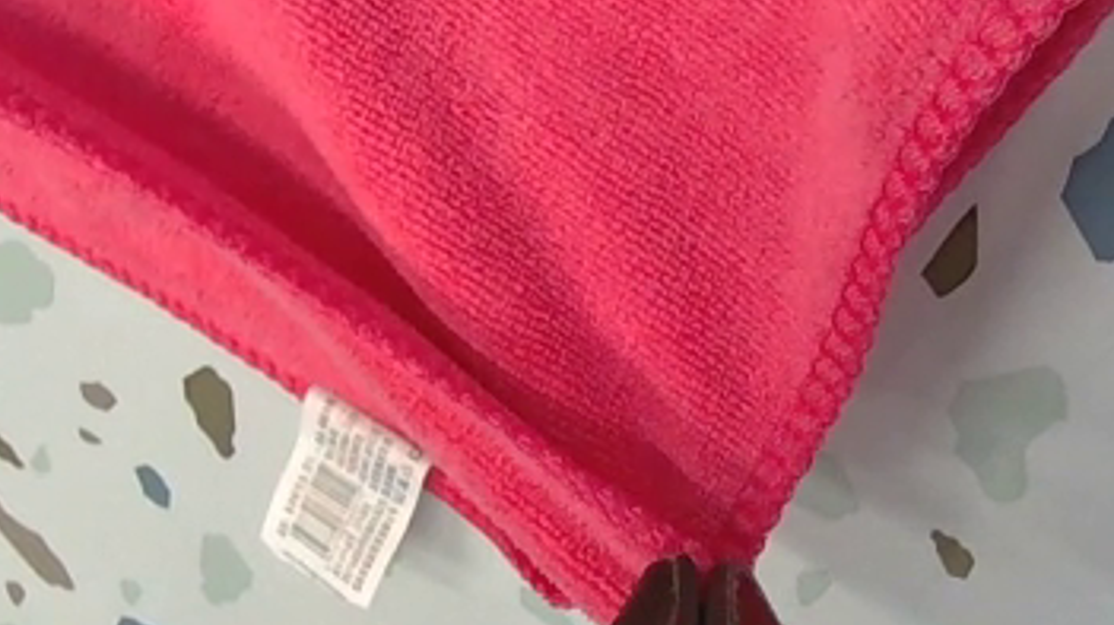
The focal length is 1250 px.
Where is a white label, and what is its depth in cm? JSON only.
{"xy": [347, 496], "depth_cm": 21.2}
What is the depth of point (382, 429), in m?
0.20
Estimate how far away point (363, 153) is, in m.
0.16
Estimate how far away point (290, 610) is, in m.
0.25
